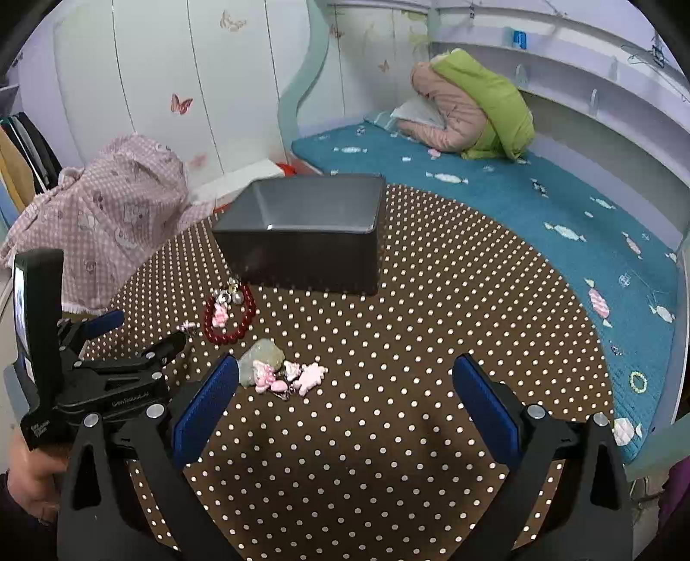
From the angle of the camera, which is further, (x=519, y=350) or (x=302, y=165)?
(x=302, y=165)

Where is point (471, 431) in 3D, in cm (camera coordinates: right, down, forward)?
(8.4, 9.9, 14.1)

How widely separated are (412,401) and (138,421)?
0.526 feet

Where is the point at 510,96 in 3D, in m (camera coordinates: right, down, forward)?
(0.786, -0.878, 0.850)

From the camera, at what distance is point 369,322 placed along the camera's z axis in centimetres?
21.3

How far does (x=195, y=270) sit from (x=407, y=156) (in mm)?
1101

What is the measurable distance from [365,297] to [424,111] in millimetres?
1321

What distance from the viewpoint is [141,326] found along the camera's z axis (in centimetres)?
23.0

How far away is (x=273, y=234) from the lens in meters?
0.198

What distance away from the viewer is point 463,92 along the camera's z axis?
903mm

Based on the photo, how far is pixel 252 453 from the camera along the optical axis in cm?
14.5

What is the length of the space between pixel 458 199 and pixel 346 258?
78.7 centimetres

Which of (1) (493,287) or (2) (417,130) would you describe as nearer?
(1) (493,287)

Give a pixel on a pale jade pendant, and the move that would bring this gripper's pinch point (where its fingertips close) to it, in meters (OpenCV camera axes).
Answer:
(258, 352), offset (-0.067, 0.018, 0.062)

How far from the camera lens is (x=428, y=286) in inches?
9.09

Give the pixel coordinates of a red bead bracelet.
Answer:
[229, 337]

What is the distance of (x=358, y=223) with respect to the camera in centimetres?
18.9

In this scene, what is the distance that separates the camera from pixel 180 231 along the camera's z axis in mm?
1030

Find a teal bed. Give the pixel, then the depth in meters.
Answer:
[518, 203], 0.796 meters

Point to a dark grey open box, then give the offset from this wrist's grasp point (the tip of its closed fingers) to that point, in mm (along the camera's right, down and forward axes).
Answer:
(302, 233), offset (-32, -71, 63)

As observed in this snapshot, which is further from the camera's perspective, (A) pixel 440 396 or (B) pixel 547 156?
(B) pixel 547 156
